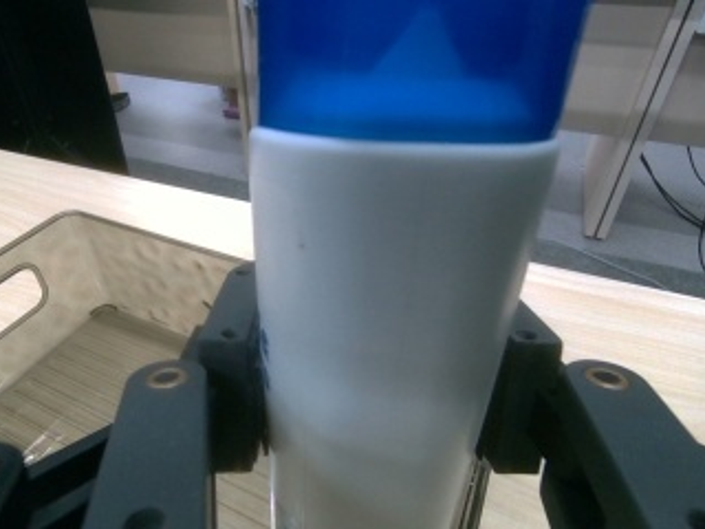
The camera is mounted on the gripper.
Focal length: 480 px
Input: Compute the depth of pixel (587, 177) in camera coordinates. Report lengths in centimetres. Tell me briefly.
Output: The camera is separated from pixel (587, 177) by 169.4cm.
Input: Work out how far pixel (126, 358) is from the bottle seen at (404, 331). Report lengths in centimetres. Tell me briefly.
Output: Pixel (126, 358) and the bottle seen at (404, 331) sit about 27.2cm from each other.
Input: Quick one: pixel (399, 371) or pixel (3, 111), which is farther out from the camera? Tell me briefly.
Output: Measured from the camera, the farther of pixel (3, 111) and pixel (399, 371) is pixel (3, 111).
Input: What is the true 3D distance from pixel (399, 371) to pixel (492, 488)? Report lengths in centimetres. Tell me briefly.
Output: Measured in 3D, the distance from pixel (399, 371) to pixel (492, 488) is 20.2cm.
